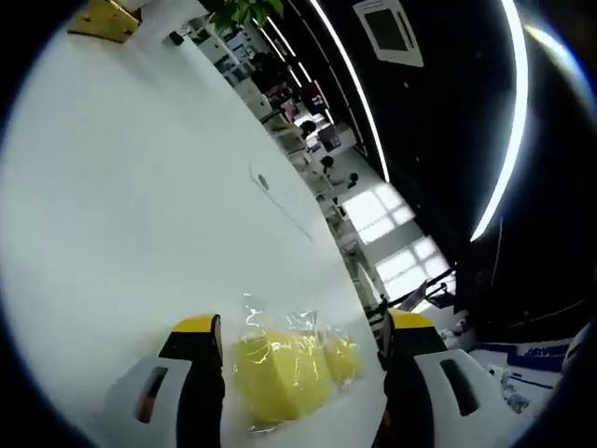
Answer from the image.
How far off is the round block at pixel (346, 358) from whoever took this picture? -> 0.236 m
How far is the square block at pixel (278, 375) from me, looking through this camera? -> 0.101 m
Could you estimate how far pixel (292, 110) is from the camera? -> 3.080 m
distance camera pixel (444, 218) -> 3.580 m
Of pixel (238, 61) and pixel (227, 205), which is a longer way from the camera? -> pixel (238, 61)
